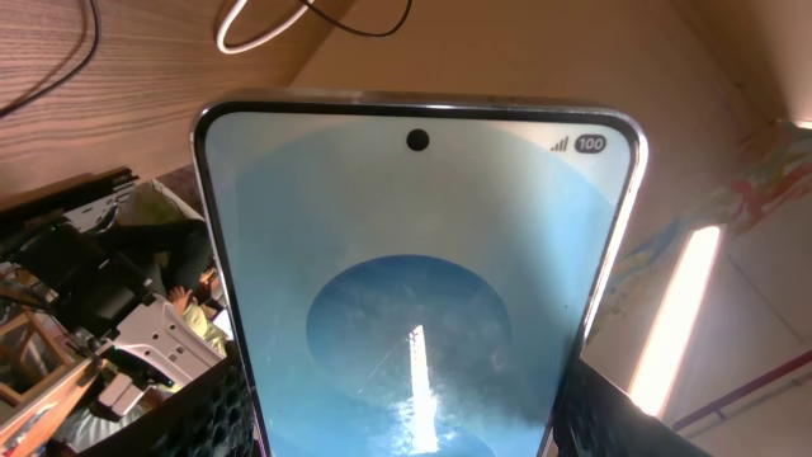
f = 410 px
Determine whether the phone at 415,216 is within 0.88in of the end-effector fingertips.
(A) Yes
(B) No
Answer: (B) No
